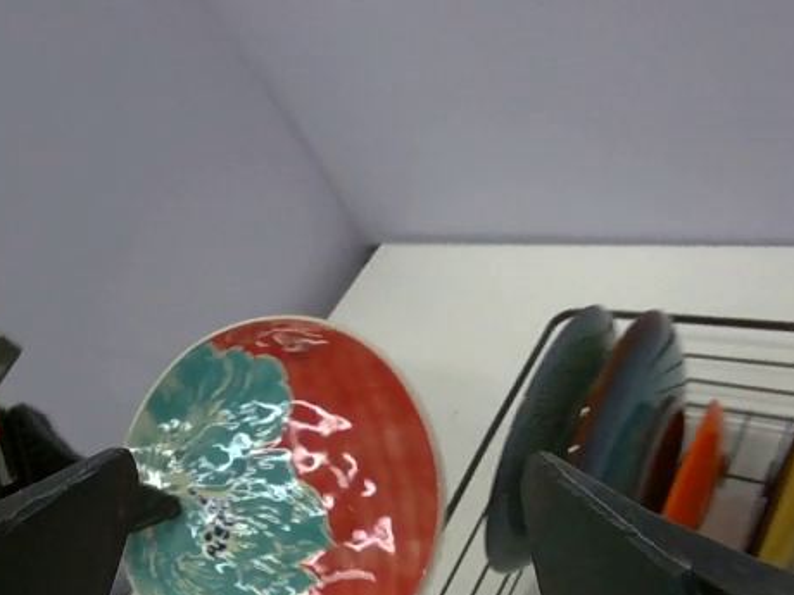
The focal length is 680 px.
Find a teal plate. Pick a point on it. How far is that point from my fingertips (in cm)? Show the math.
Where the fingertips would meet: pixel (324, 468), depth ≈ 14.9 cm
Teal plate: pixel (546, 419), depth ≈ 43.2 cm
Forward = object depth − fingertip depth = 43.2 − 14.9 = 28.3 cm
Right of the fingertips ≈ 13.0 cm
Down from the fingertips ≈ 0.6 cm
Total distance = √(forward² + right² + down²) = √(28.3² + 13.0² + 0.6²) = 31.1 cm
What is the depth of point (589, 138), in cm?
68.9
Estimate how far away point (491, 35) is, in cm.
66.0
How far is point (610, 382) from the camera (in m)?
0.404
